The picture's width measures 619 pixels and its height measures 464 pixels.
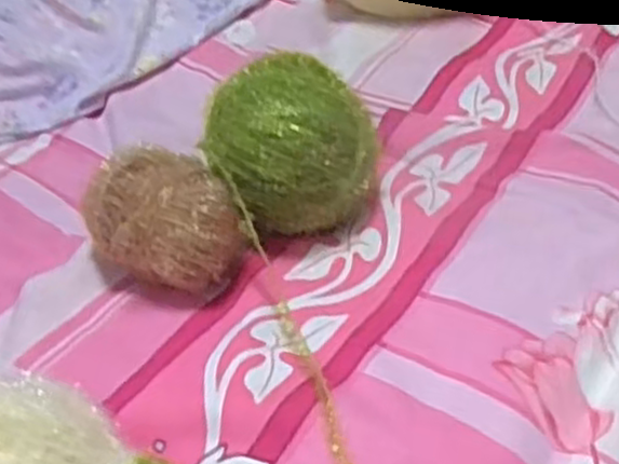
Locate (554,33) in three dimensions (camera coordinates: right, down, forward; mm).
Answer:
(195, -157, 648)

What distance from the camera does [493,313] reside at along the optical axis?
1.466 ft

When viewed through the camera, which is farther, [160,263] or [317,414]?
[160,263]

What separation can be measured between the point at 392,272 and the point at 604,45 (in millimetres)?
284

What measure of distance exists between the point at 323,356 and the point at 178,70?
1.059ft

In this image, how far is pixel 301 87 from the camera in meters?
0.474

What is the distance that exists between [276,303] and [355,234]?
2.76 inches

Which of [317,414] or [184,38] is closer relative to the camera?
[317,414]

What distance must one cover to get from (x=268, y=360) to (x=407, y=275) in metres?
0.100

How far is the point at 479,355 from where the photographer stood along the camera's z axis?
1.401 feet

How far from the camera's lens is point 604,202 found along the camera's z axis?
0.493 meters

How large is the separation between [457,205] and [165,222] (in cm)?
18.2

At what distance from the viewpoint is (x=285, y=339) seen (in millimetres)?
441

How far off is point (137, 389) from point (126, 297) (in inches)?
2.91

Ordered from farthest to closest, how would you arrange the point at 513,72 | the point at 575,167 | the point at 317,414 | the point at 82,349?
the point at 513,72
the point at 575,167
the point at 82,349
the point at 317,414

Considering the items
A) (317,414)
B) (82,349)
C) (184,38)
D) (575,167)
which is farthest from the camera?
(184,38)

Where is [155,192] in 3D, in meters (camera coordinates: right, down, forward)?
(-0.085, -0.022, 0.453)

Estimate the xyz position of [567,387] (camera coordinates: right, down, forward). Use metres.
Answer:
(0.133, 0.081, 0.421)

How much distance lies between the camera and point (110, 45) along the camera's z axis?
2.157ft

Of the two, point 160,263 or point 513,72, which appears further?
point 513,72

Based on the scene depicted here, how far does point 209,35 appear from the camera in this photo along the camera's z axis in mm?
691

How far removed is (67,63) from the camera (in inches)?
25.50

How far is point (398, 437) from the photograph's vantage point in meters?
0.393
